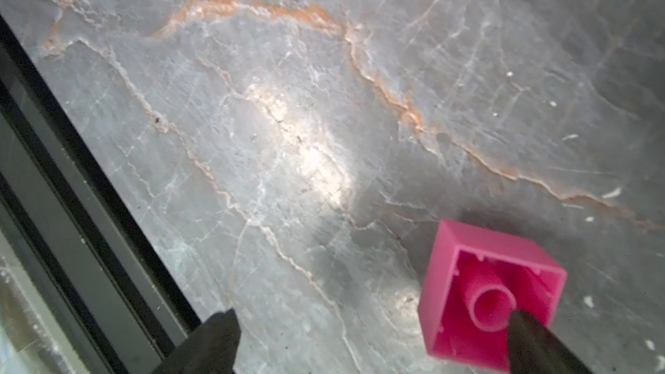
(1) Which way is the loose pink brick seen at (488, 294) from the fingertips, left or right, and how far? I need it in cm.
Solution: Right by 3.3 centimeters
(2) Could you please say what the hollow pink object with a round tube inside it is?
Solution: It looks like a toy building brick, with its hollow underside showing.
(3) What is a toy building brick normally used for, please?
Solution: Building things in play
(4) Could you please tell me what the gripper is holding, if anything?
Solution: Nothing, as far as I can see
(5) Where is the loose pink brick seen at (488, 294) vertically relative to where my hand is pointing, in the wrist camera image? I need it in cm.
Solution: Up by 0.5 centimeters
